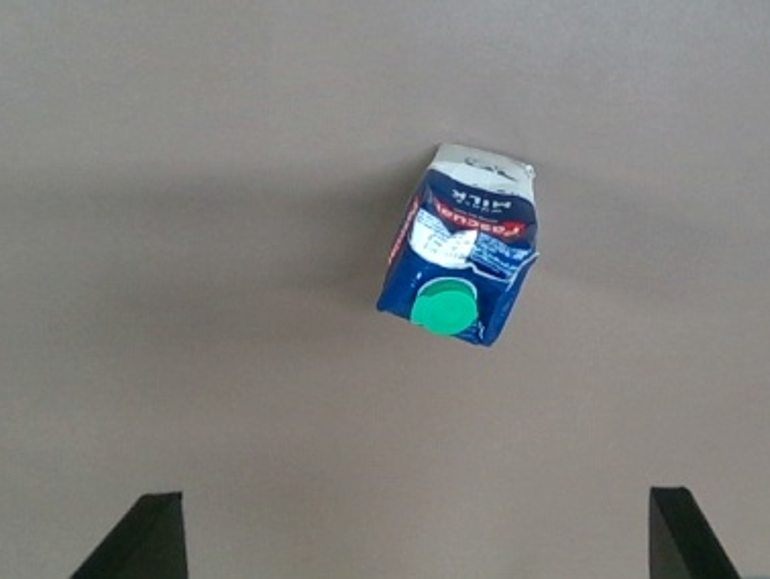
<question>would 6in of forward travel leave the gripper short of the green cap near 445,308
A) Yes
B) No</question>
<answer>A</answer>
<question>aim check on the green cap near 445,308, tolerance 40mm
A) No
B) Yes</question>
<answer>B</answer>
